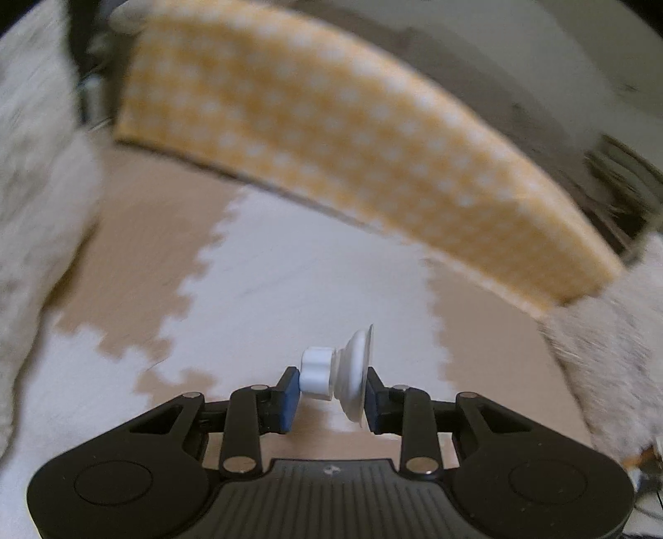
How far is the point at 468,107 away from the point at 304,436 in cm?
147.3

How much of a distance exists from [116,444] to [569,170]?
2.075 metres

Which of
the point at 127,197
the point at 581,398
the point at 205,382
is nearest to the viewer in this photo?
the point at 205,382

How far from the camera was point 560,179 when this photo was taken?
1.286 m

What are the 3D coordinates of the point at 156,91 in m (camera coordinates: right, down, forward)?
(-0.222, -0.268, 0.278)

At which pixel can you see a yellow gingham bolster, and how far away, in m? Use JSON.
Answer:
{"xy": [331, 137], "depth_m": 0.333}

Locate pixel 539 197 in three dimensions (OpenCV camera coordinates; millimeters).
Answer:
(291, -146, 342)

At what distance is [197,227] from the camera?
301 mm

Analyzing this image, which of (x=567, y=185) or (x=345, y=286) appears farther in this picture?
(x=567, y=185)

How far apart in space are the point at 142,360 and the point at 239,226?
18.9 centimetres

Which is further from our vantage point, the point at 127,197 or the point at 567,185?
the point at 567,185

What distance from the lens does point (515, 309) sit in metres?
0.516

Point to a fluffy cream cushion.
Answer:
(37, 199)

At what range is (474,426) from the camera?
7.5cm

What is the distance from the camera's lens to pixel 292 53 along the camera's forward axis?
9.97 inches

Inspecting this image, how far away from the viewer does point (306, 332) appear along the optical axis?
0.282 m

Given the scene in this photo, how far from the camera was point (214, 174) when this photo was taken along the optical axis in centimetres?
37.2

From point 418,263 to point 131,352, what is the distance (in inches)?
15.23

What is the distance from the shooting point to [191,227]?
298 millimetres

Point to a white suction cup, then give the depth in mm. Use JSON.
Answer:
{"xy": [343, 375], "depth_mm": 149}
